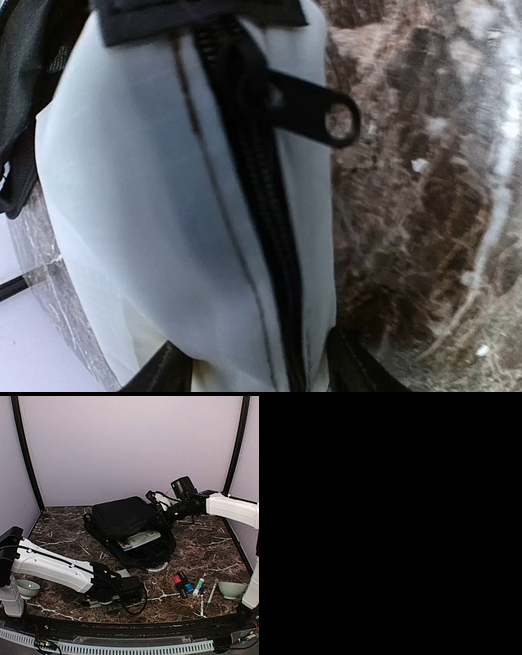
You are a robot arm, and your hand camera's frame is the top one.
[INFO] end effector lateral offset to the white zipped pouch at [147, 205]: left 3.1 centimetres
